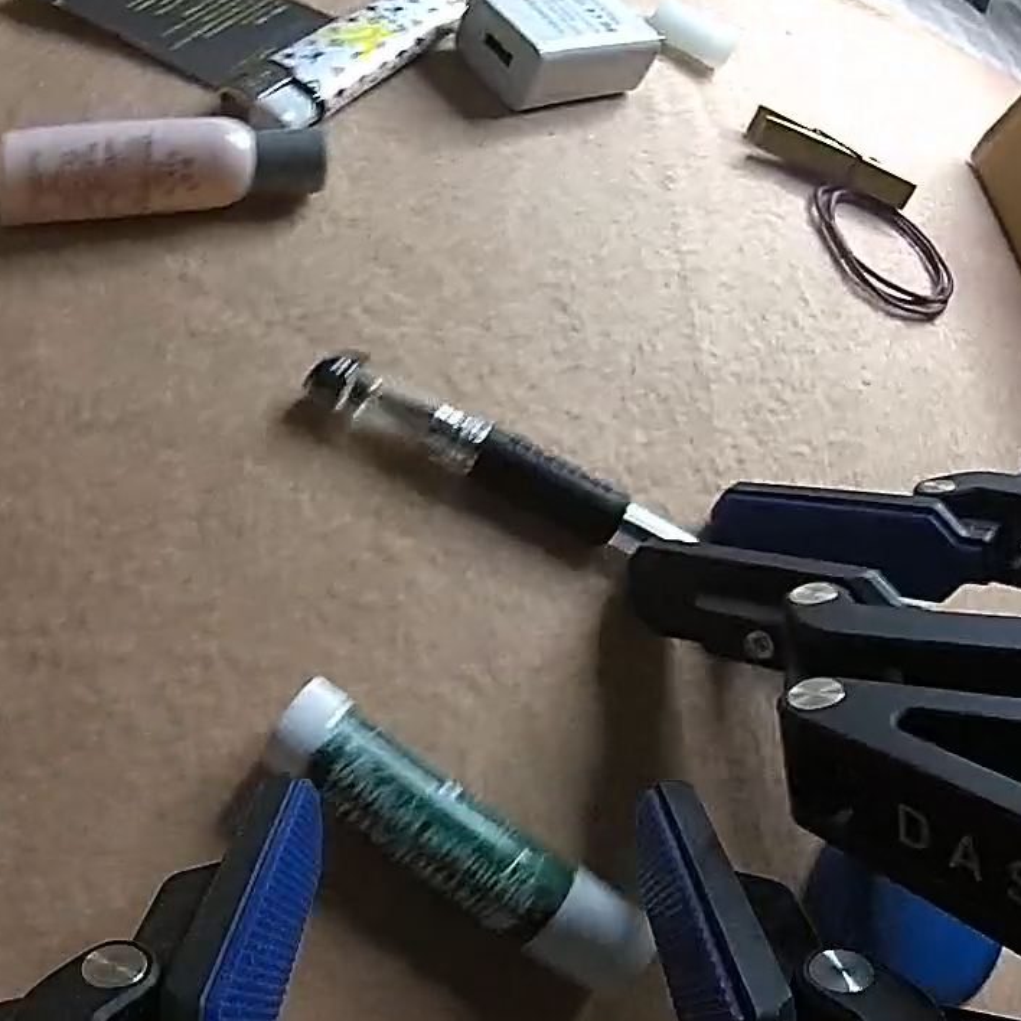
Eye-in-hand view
Prompt: How far is the tube from me, looking through this camera (cm)? Roughly is fine.
Response: 13 cm

Prompt: narrower than 3.5 cm, the tube?
Response: yes

